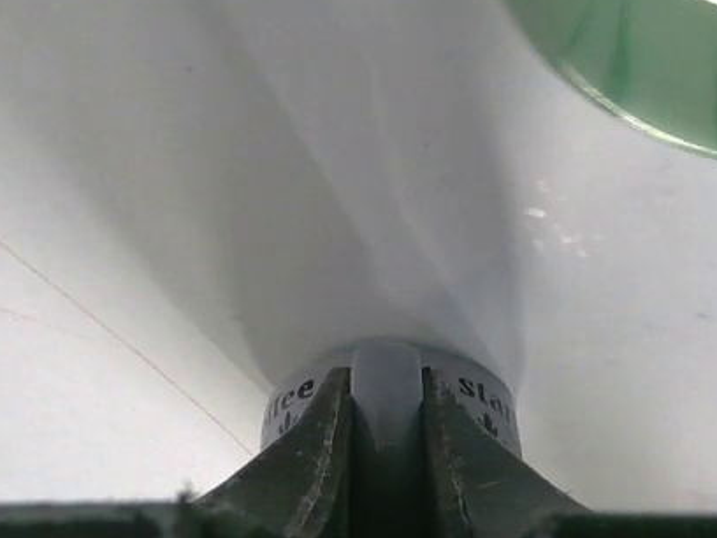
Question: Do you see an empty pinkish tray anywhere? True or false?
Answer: false

Question: What distance separates the green tray from the camera (cm)? Leave out the unit. Not visible? Then just say absent.
Answer: 8.7

Question: Where along the depth axis is the spot at [385, 183], counting from the camera (cm)? Leave out the unit.
Answer: 12.8

